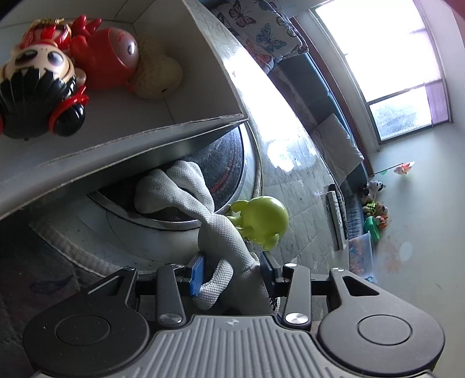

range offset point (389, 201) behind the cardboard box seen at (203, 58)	180 cm
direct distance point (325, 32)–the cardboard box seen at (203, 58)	241 cm
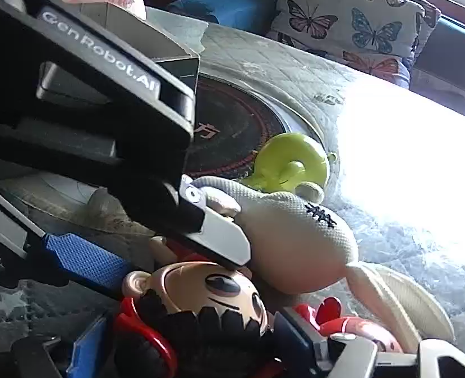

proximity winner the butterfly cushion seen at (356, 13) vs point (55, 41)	point (55, 41)
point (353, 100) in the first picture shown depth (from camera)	207 cm
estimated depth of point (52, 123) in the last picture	12 cm
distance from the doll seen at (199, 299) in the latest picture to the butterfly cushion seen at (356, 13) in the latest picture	163 cm
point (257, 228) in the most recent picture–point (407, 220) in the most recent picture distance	16 cm
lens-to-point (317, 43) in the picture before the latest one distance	168 cm
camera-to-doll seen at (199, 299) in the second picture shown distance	12 cm
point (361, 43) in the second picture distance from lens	150 cm
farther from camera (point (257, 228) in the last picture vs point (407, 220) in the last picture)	point (407, 220) in the last picture
